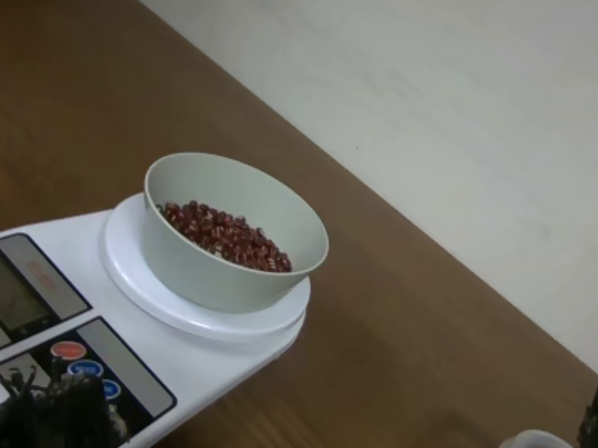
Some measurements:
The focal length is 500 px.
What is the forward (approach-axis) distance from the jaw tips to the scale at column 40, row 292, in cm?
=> It's 15.4 cm.
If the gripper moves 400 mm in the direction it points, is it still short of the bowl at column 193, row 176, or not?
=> nope
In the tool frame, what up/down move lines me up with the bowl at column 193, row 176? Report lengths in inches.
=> The TCP, moving up or down in the gripper's frame to center on the bowl at column 193, row 176, needs to go 1.7 in down.
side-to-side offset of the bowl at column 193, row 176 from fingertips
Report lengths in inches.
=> Maybe 4.5 in left.
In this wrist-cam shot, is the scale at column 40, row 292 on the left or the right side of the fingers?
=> That's left.
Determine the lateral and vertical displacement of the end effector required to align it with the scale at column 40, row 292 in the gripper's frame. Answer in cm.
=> It's 17.0 cm left and 7.4 cm down in the gripper's frame.
